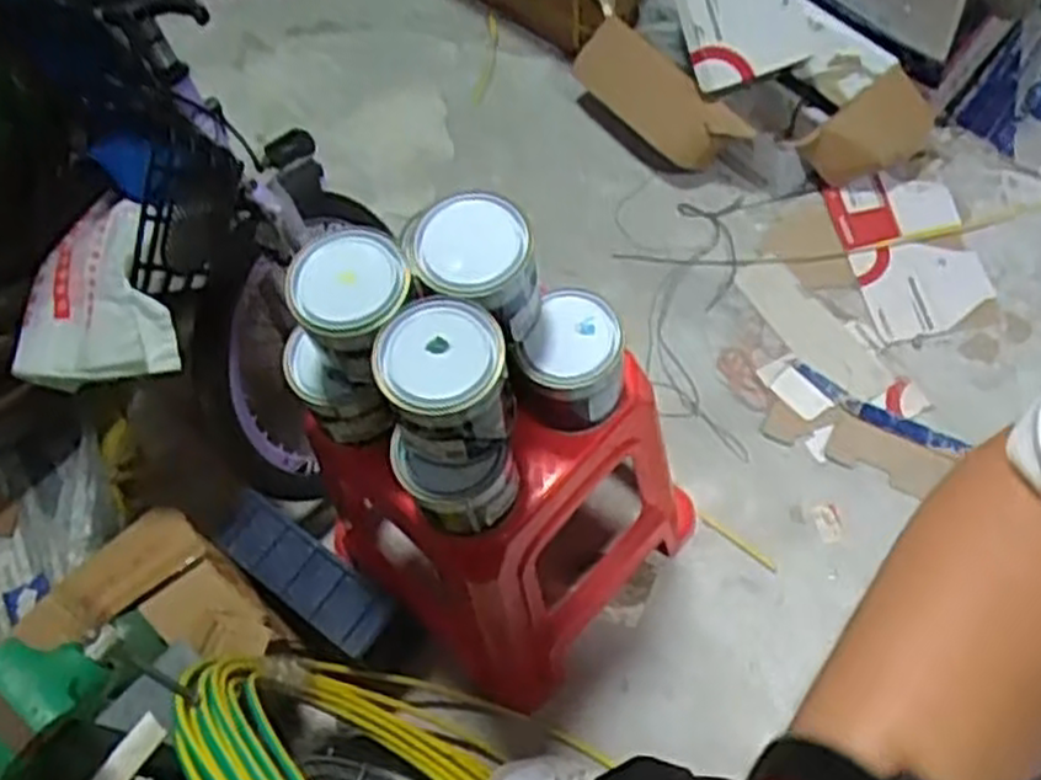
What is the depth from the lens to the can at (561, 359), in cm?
91.3
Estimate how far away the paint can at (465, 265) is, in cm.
83.2
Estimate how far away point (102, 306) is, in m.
0.912
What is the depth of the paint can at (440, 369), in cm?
79.3
